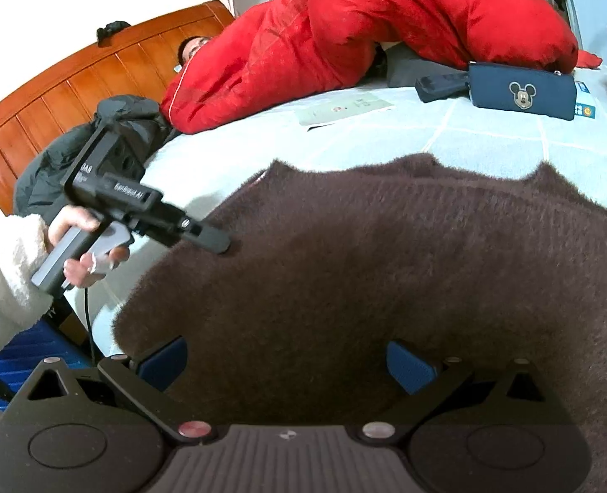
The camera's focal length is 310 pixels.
Query: The blue pouch at (522, 91) — depth?
(A) 104 cm
(B) 37 cm
(C) 62 cm
Result: (B)
Query: The red coat at (361, 26) — depth?
(A) 26 cm
(B) 51 cm
Result: (B)
Query: The point at (479, 323) — depth?
(A) 25 cm
(B) 14 cm
(C) 4 cm
(D) 7 cm
Result: (B)
Query: The point at (244, 133) — depth?
(A) 157 cm
(B) 103 cm
(C) 241 cm
(D) 67 cm
Result: (D)
Query: The point at (133, 124) — depth?
(A) 84 cm
(B) 41 cm
(C) 20 cm
(D) 10 cm
Result: (A)
